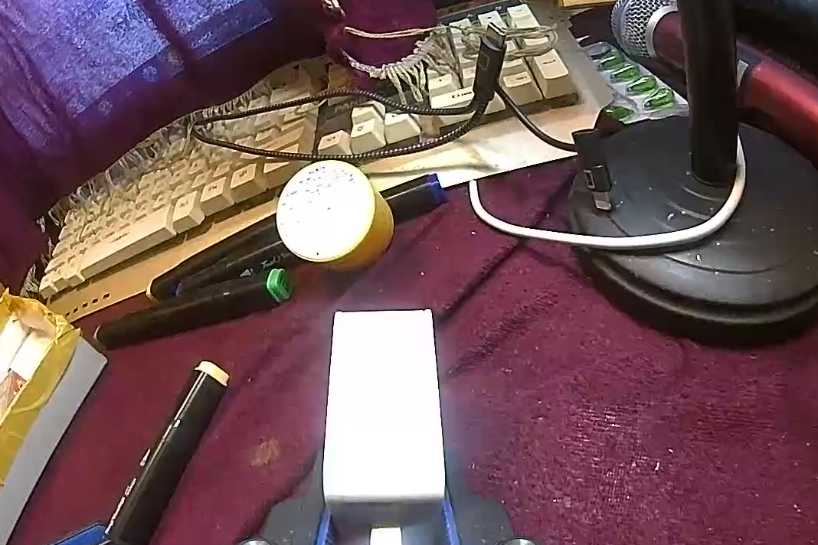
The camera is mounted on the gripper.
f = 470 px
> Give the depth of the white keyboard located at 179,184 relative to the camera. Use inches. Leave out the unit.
11.4
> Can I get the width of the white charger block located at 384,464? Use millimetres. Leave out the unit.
23
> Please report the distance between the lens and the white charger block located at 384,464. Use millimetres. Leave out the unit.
88
